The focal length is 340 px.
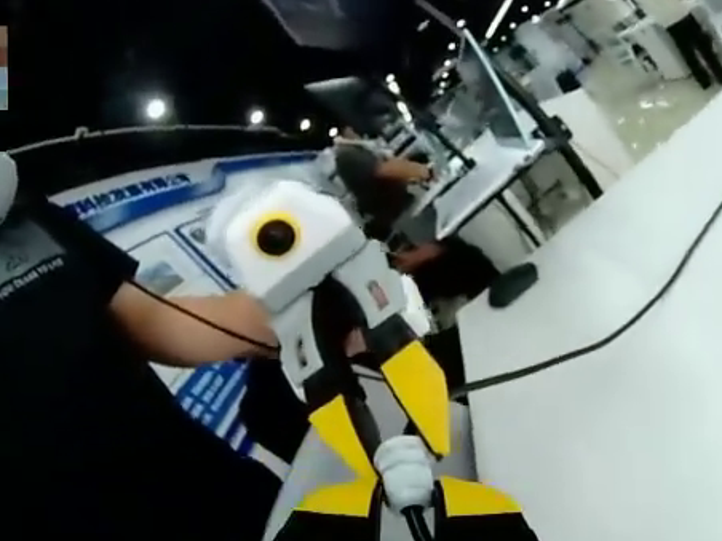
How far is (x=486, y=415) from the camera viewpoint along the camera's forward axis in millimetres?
352

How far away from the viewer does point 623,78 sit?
2.943m

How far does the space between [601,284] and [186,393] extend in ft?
4.946

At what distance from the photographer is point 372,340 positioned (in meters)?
0.156

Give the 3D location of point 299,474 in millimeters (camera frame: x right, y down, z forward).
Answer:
(-65, 195, 280)

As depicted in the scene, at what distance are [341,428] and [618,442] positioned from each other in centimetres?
23.6

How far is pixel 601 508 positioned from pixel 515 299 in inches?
14.68

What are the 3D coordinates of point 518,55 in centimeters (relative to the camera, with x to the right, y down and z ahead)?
(229.5, -349.4, 408.5)

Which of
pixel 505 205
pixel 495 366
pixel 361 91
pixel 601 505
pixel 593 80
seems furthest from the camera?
pixel 593 80

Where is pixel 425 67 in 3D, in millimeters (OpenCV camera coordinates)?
(928, -3298, 4656)

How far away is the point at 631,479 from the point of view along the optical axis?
15.3cm

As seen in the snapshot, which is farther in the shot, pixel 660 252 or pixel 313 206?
pixel 660 252

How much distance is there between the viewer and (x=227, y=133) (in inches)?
117.71

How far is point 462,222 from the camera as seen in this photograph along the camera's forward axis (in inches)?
23.21

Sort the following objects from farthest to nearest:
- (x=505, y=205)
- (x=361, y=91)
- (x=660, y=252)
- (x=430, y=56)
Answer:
1. (x=430, y=56)
2. (x=505, y=205)
3. (x=361, y=91)
4. (x=660, y=252)

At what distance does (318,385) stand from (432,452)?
0.067 metres

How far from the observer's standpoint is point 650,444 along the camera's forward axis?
161 mm

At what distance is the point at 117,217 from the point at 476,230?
6.819ft

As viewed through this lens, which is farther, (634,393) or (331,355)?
(634,393)

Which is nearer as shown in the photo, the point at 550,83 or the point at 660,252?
the point at 660,252

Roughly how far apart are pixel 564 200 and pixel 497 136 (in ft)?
5.519

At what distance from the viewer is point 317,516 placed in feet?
0.231

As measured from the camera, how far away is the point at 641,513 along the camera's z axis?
12.5 centimetres
